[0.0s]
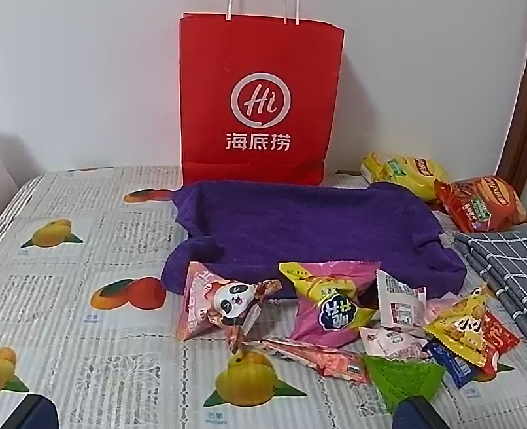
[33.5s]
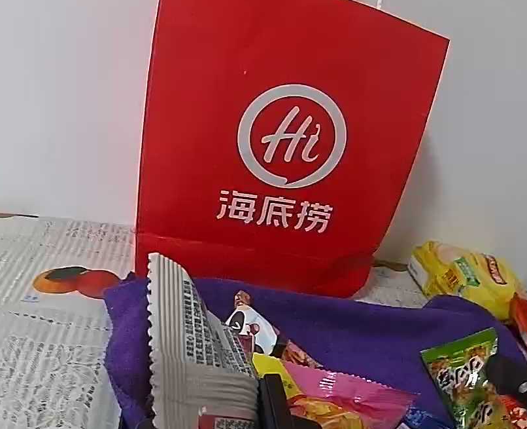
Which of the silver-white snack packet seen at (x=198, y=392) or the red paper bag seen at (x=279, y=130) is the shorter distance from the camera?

The silver-white snack packet is closer to the camera.

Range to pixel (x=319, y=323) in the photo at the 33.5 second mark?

32.3 cm.

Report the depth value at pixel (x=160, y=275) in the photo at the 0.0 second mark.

Looks like 43.8 cm.

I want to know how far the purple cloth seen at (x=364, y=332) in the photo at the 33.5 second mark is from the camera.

Close to 33.0 cm.

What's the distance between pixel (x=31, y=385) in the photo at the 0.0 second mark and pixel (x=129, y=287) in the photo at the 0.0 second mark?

~15.6 cm

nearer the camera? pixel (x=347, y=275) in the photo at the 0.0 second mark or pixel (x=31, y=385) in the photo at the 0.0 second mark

Looks like pixel (x=31, y=385) in the photo at the 0.0 second mark.

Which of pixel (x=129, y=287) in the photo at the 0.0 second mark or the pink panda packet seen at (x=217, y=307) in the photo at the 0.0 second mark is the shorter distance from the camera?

That would be the pink panda packet seen at (x=217, y=307) in the photo at the 0.0 second mark.

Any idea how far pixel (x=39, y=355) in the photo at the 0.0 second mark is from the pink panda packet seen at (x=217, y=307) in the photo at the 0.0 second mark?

Roughly 17.8 cm in a straight line.

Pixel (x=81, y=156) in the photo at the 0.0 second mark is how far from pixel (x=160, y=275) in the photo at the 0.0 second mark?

It's about 36.8 cm.

